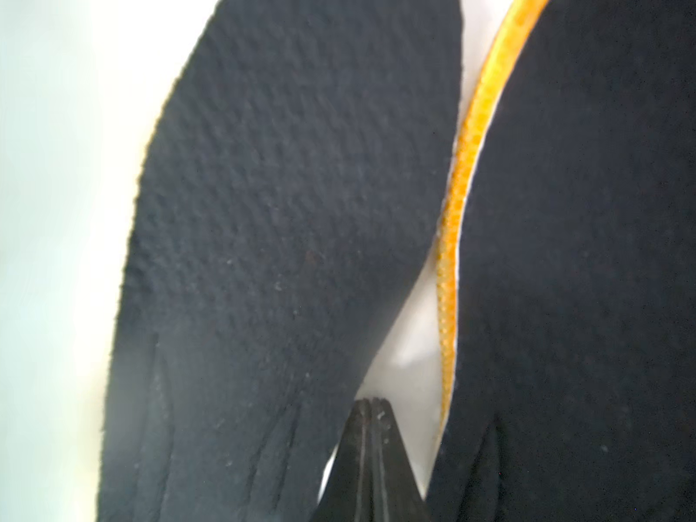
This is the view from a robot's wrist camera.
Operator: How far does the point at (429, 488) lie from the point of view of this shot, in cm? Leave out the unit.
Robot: 9.2
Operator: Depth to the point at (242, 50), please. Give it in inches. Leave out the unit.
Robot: 2.9
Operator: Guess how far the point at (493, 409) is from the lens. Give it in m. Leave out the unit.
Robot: 0.086
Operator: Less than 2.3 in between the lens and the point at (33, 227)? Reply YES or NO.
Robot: NO.
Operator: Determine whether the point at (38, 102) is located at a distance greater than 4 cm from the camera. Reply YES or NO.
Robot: YES.
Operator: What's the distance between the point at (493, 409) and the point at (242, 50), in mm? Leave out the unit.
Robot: 115
